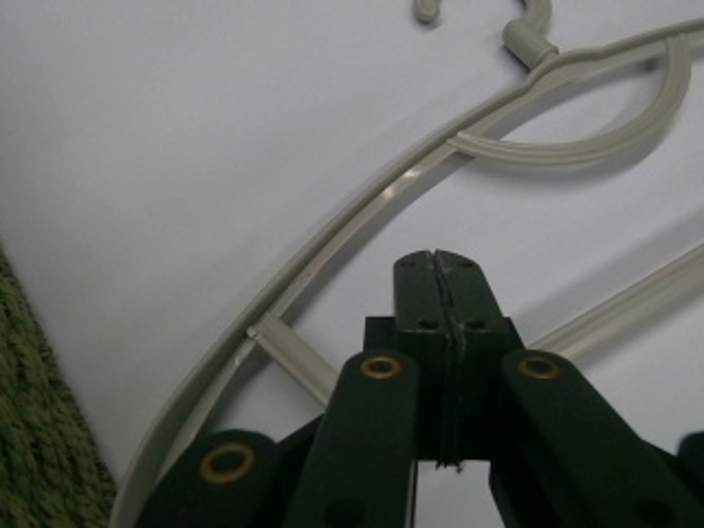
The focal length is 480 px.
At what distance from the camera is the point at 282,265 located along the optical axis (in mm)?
177

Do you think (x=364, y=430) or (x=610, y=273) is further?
(x=610, y=273)

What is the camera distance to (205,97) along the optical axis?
21.2 cm

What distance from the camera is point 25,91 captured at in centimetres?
21.9

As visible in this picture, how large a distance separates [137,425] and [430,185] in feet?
0.434

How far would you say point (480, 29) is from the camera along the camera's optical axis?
221 mm

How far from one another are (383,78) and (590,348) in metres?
0.141

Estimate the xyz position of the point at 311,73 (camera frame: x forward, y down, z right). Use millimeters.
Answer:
(215, -85, -18)

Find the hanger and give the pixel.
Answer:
(357, 232)

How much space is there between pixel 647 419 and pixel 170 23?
0.260 metres

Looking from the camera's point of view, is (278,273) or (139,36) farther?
(139,36)

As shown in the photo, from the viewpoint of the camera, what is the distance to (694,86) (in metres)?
0.200

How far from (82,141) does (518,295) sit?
186 mm

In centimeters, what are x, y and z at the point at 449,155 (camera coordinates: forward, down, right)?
(19.3, -4.4, 4.0)

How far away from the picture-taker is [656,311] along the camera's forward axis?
0.161 metres

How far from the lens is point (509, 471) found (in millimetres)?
70

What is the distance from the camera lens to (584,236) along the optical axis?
0.571 feet

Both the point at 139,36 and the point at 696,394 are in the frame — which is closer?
the point at 696,394
